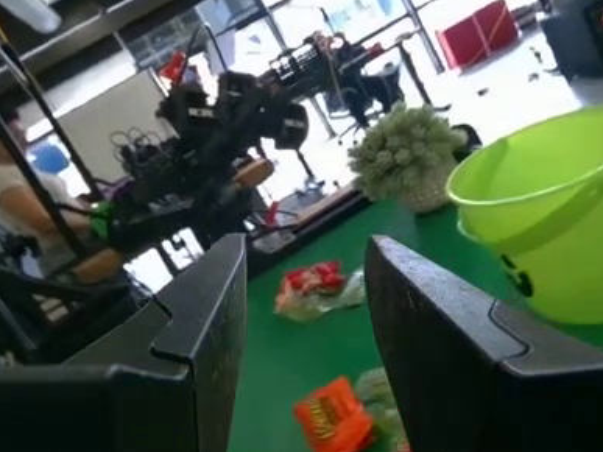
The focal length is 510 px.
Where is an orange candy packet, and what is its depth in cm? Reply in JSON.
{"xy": [337, 423], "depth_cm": 37.6}
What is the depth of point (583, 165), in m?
0.419
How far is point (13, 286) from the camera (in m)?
0.739
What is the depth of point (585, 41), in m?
3.154
